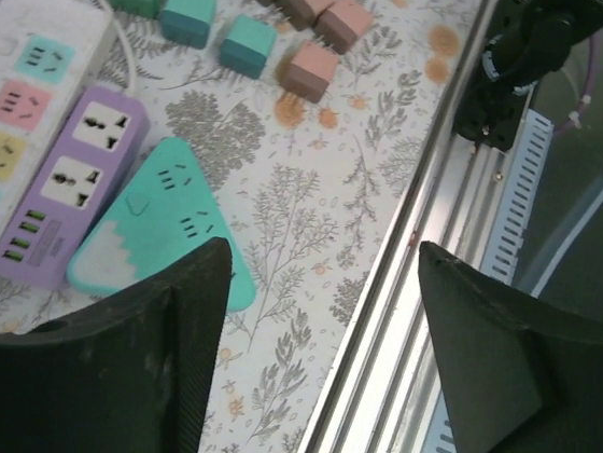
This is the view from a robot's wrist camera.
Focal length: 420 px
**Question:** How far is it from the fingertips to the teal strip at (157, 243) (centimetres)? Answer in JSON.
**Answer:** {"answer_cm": 21}

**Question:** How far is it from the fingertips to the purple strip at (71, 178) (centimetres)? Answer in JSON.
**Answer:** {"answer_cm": 26}

